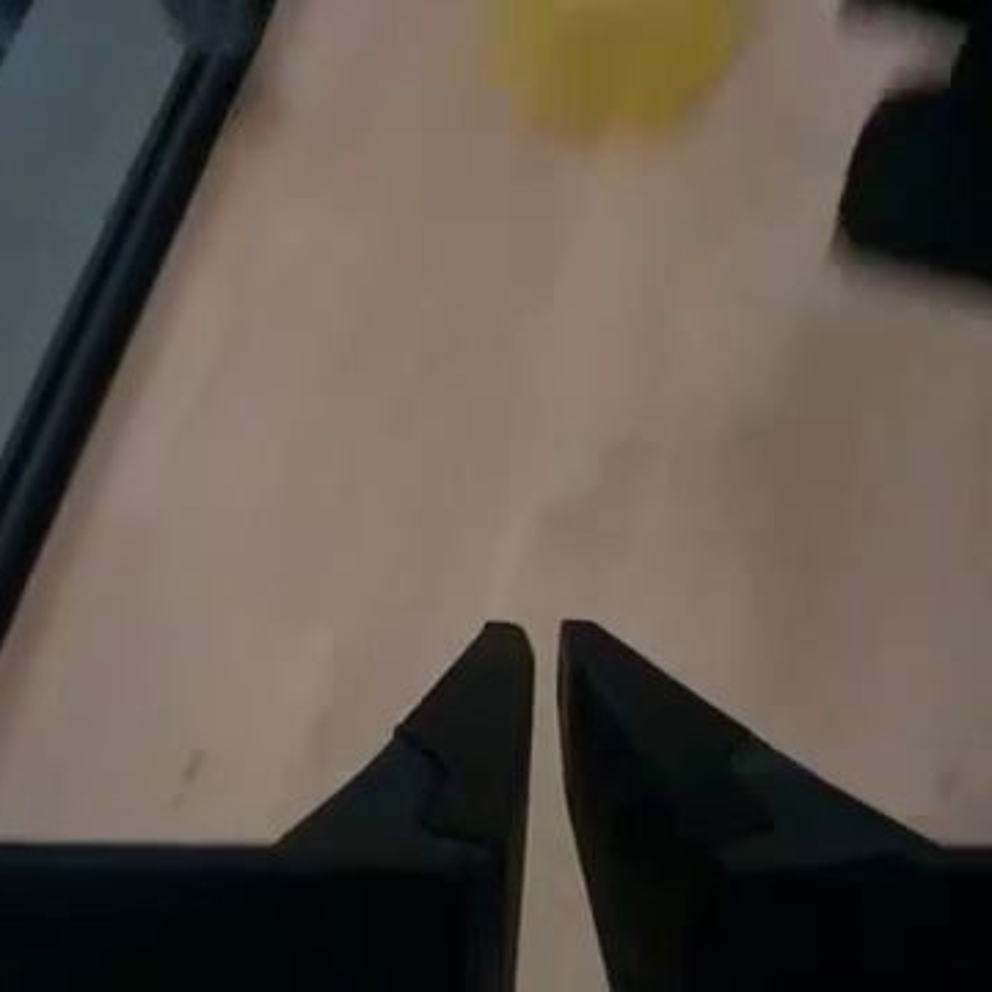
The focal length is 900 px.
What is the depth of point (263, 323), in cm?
37.0
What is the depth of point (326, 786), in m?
0.30
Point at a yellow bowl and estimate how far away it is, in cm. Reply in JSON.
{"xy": [610, 64], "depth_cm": 39.0}
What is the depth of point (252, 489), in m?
0.34
